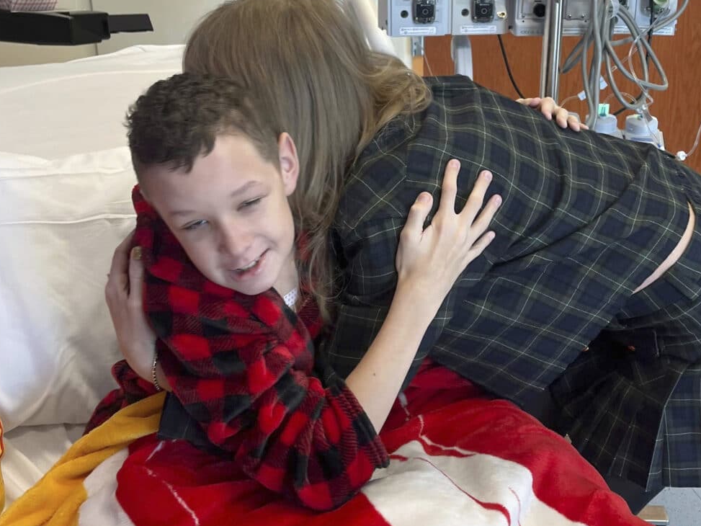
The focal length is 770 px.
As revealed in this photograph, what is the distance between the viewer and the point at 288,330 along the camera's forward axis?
951 mm

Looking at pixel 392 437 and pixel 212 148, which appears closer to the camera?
pixel 212 148

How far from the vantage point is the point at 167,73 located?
2000 millimetres

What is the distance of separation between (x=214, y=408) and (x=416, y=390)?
39cm

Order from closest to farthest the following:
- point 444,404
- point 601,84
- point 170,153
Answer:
point 170,153
point 444,404
point 601,84

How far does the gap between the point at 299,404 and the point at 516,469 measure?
0.91 feet

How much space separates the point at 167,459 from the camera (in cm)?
99

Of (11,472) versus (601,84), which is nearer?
(11,472)

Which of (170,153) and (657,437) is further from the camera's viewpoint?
(657,437)

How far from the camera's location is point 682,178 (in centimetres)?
113

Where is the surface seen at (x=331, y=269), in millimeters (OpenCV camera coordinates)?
(-26, 9, 1030)

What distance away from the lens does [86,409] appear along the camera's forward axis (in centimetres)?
118

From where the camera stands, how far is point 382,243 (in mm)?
943

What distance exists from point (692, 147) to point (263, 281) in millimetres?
2500

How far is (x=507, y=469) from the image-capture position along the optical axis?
927 mm

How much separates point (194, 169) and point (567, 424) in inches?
30.7

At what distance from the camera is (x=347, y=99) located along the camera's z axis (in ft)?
3.25

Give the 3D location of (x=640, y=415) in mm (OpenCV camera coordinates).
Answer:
(434, 228, 1135)

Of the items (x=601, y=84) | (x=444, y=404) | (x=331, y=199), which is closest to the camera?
(x=331, y=199)

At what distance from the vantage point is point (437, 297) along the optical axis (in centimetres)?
95

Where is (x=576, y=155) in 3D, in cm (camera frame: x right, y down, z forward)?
(31, -15, 105)

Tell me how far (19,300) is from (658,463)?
0.97 metres

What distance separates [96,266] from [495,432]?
2.11 feet
